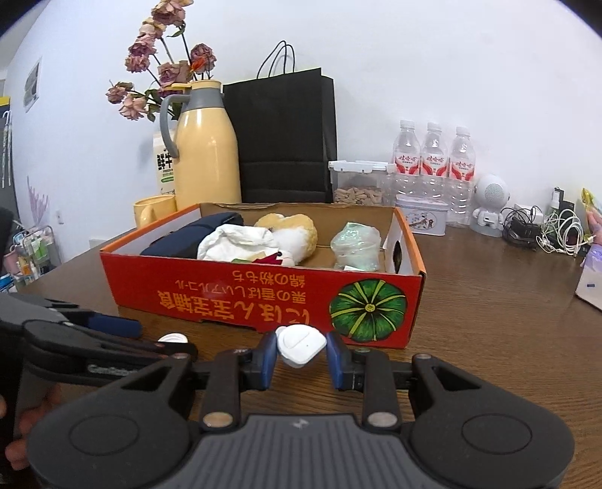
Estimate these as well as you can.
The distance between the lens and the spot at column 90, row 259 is 435 mm.
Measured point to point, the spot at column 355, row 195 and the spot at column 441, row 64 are 392 mm apart.
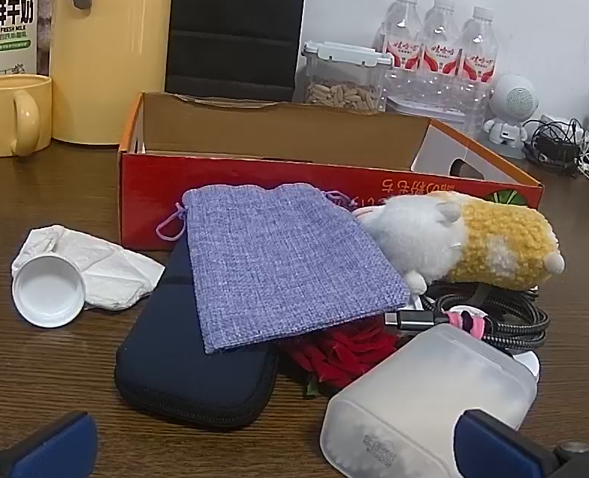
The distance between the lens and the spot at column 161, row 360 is 239 mm.
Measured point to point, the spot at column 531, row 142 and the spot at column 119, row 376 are 829 mm apart.
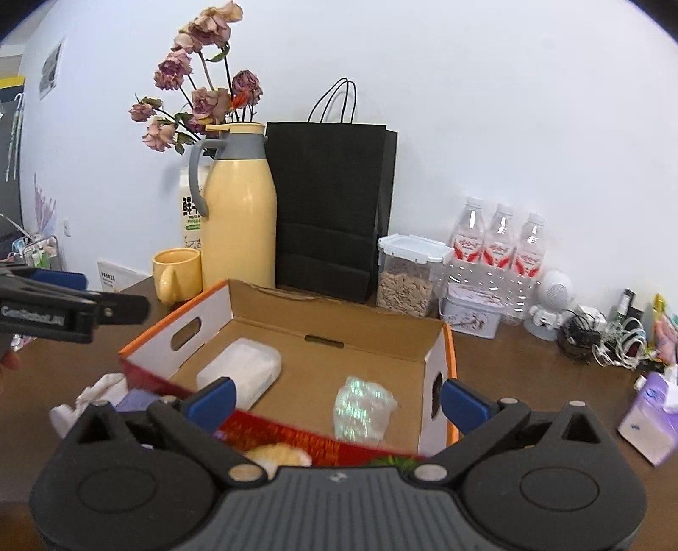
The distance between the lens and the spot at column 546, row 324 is 538 mm.
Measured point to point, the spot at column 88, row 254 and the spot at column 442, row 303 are 1513 mm apart.
